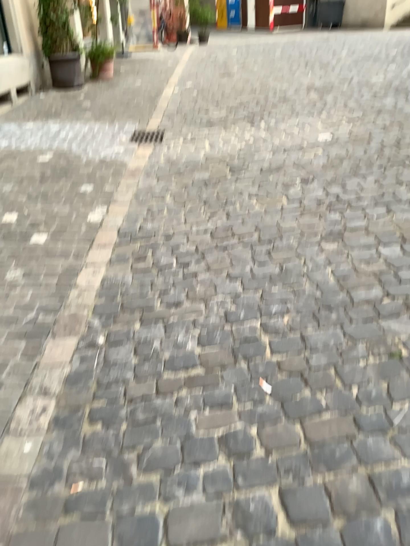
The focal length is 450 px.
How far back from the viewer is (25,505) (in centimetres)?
152

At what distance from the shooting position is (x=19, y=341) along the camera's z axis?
2.21 m

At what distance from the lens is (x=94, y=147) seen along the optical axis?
4.84m

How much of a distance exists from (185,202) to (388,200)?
1495mm

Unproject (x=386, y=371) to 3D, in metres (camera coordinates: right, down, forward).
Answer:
(0.74, 0.41, 1.87)

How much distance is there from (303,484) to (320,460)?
11cm

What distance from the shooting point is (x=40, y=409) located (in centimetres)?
187

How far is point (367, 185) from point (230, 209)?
1.09 m

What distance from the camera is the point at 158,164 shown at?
14.3ft

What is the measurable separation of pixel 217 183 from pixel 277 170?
1.81 ft

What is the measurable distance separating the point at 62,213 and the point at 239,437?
7.82 ft

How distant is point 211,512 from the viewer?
1439 mm

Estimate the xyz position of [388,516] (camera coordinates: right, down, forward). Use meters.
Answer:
(0.55, 0.74, 1.37)

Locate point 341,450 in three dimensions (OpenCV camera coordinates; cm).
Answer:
(47, 63, 159)

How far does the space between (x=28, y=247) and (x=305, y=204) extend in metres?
1.95

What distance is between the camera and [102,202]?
3.61m

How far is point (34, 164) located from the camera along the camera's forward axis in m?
4.38

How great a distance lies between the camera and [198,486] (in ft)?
5.01
